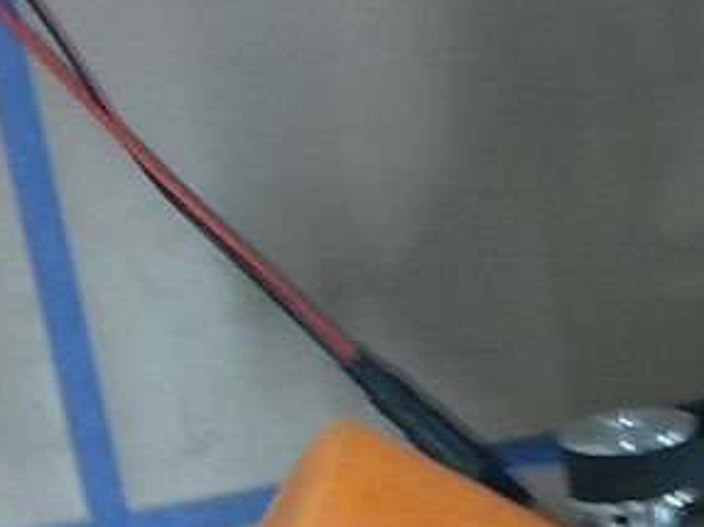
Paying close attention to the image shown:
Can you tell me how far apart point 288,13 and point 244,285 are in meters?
0.07

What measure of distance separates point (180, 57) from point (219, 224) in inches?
1.63

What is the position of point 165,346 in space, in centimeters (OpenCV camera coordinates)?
(-4.6, 2.1, 28.7)

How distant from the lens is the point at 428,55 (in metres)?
0.28

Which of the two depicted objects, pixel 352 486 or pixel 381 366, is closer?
pixel 352 486

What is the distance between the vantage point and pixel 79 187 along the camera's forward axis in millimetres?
284

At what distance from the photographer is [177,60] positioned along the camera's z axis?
28.2 centimetres

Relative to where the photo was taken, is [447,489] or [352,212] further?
[352,212]

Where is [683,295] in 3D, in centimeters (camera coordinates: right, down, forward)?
(8.5, 0.8, 28.8)

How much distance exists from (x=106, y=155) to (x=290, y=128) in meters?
0.04

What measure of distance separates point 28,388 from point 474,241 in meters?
0.12

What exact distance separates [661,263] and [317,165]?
0.298 feet

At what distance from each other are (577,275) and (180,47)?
114 mm

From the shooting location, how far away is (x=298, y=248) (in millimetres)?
286

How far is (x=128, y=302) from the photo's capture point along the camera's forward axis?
0.29 m

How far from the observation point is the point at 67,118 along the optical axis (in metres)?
0.28

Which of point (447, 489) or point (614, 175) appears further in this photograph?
point (614, 175)

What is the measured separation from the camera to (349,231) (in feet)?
0.94

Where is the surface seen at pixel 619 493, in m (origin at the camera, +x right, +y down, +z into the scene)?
(0.053, 0.046, 0.220)

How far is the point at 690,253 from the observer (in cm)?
28.7

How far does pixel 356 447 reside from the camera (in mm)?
148
